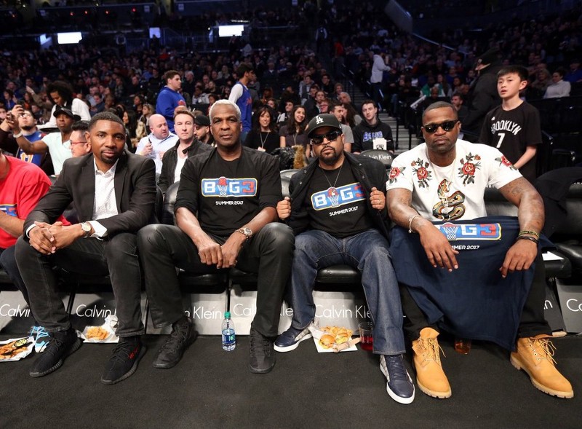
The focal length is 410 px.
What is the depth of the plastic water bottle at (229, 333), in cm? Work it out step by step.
Edge pixels: (227, 310), (229, 351)
Real size ≈ 26.4 cm
Size in pixels = √((229 − 227)² + (351 − 310)²) = 41 px
Distance from the camera = focal length × real size ÷ size in pixels = 410 × 26.4 ÷ 41 = 264.0 cm
